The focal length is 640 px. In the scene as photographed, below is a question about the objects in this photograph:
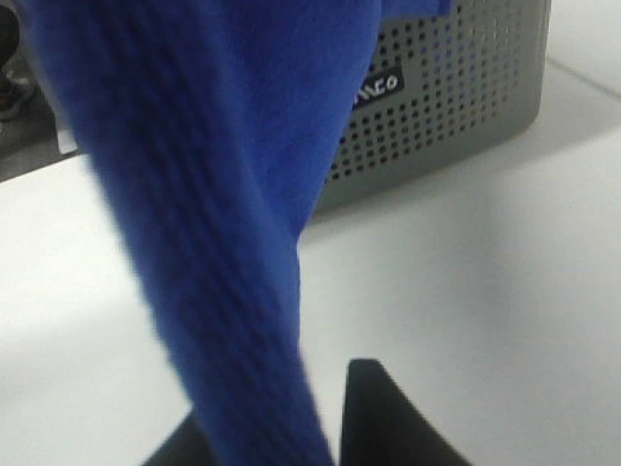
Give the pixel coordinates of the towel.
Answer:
(220, 147)

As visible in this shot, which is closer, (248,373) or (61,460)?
(248,373)

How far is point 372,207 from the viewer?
0.53m

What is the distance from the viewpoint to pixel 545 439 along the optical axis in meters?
0.35

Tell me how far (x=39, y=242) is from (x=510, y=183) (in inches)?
16.14

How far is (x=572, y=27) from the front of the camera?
2.254 ft

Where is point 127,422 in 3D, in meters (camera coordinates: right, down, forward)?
(-0.117, 0.121, 0.411)

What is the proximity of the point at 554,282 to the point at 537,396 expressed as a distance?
0.304 ft

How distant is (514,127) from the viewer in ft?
1.79

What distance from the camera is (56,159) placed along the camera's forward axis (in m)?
2.10

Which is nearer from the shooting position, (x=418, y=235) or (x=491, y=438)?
(x=491, y=438)

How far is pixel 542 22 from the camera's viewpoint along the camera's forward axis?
0.49 metres

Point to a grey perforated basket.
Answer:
(452,96)

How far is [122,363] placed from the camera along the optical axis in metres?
0.45

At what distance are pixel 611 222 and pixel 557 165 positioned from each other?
0.08 metres

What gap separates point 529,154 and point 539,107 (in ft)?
0.14

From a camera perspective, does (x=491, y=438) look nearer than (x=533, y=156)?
Yes

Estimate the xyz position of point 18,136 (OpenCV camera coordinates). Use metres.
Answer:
(-1.031, -0.342, 2.281)

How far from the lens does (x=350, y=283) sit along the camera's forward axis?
1.530 ft
